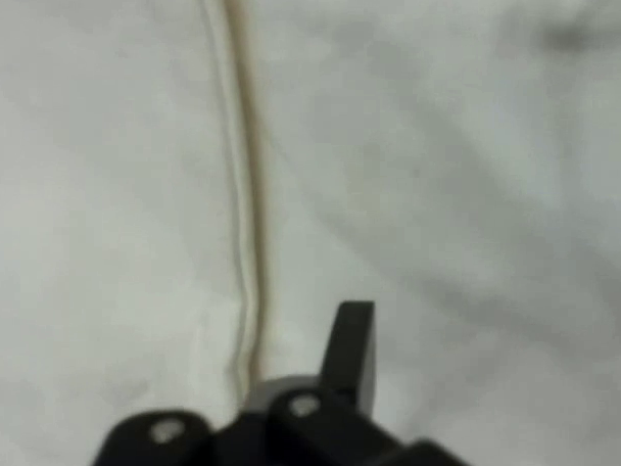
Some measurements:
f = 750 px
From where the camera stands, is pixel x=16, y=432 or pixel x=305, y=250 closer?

pixel x=305, y=250

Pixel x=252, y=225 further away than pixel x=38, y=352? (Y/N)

N

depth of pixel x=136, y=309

21.0cm

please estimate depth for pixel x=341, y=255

19.1cm

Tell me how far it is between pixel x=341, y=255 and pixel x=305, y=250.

0.9cm

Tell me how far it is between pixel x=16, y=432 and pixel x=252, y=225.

10.0cm

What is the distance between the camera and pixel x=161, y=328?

20.8cm

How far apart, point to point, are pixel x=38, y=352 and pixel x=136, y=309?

3.6cm

